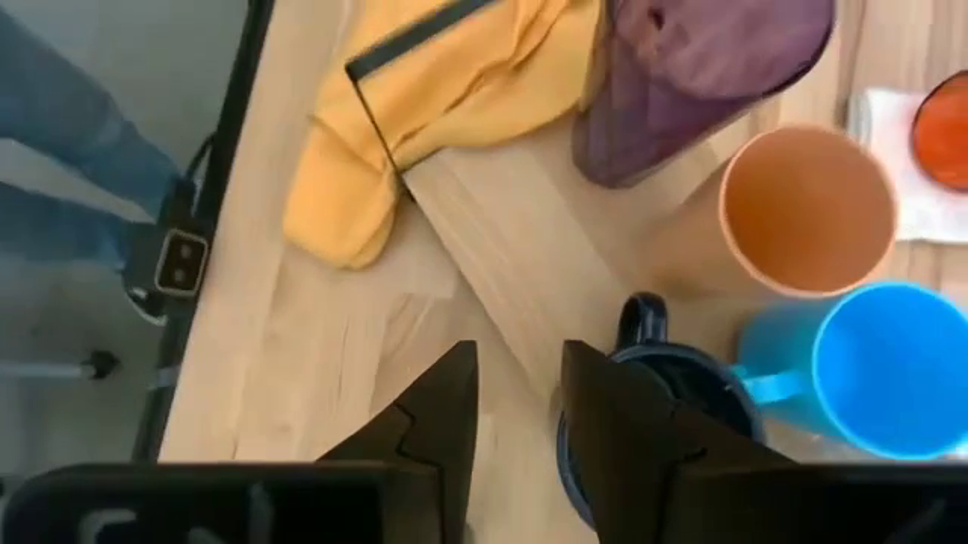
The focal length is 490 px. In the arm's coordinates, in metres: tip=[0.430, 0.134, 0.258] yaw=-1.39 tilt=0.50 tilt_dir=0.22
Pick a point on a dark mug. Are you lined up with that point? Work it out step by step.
Dark mug: at (701, 383)
Spot straight below the gripper: (503, 350)
Gap right in the image ≈ 0.104 m
Gap up in the image ≈ -0.016 m
Image right, in the arm's axes = (cos(yaw), sin(yaw)) = (cos(-1.39), sin(-1.39)) = (0.180, -0.984)
Image up, in the arm's axes = (-sin(yaw), cos(yaw)) = (0.984, 0.180)
Move = gap right * image right + gap up * image up = 0.104 * (0.180, -0.984) + (-0.016) * (0.984, 0.180) = (0.003, -0.105) m
Target = tip + move = (0.430, 0.134) + (0.003, -0.105) = (0.433, 0.029) m
Length of the move = sqrt(0.003^2 + (-0.105)^2) = 0.105 m
Lined up (within 0.02 m)? 0.105 >= 0.02, so no
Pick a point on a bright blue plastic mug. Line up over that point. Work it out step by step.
Bright blue plastic mug: at (852, 367)
Spot straight below the gripper: (503, 350)
Gap right in the image ≈ 0.220 m
Gap up in the image ≈ -0.010 m
Image right, in the arm's axes = (cos(yaw), sin(yaw)) = (cos(-1.39), sin(-1.39)) = (0.180, -0.984)
Image up, in the arm's axes = (-sin(yaw), cos(yaw)) = (0.984, 0.180)
Move = gap right * image right + gap up * image up = 0.220 * (0.180, -0.984) + (-0.010) * (0.984, 0.180) = (0.030, -0.218) m
Target = tip + move = (0.430, 0.134) + (0.030, -0.218) = (0.460, -0.084) m
Length of the move = sqrt(0.030^2 + (-0.218)^2) = 0.220 m
Lined up before the move (within 0.02 m)? 0.220 >= 0.02, so no
